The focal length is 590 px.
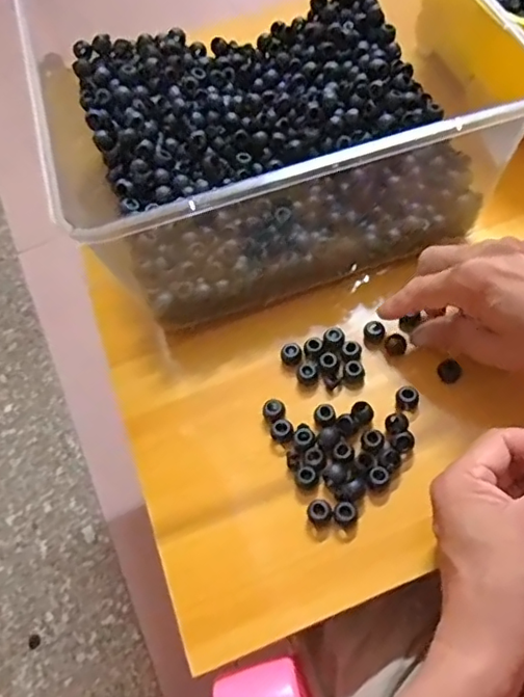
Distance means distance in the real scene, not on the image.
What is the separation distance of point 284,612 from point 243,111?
38.2cm

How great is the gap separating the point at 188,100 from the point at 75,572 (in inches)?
26.85

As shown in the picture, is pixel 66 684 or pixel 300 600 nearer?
pixel 300 600

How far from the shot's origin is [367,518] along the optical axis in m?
0.364

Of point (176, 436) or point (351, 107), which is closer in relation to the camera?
point (176, 436)

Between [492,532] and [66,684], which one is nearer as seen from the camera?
[492,532]

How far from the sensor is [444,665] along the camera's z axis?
0.262 meters

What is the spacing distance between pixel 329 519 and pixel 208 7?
1.967 metres

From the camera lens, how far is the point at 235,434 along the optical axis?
0.401 meters

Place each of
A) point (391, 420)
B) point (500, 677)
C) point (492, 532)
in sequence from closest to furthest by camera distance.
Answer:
point (500, 677) < point (492, 532) < point (391, 420)

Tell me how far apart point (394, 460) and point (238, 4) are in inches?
75.06

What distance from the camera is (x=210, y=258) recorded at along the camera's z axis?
16.90 inches

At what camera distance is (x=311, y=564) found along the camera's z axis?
0.357 meters

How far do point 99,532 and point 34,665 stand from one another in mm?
187

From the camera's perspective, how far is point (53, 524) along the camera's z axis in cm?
91.6

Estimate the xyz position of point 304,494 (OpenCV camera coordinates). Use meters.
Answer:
(0.028, 0.094, 0.378)

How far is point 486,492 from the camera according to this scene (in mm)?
298

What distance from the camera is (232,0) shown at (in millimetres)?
1881

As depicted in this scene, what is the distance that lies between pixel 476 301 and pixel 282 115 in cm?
24.5

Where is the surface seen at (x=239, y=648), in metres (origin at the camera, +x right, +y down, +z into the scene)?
(-0.012, 0.171, 0.334)

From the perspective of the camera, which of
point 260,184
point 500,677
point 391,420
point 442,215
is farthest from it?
point 442,215

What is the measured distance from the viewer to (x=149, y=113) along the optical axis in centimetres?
48.2

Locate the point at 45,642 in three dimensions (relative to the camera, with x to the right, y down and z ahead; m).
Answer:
(-0.295, 0.403, 0.825)
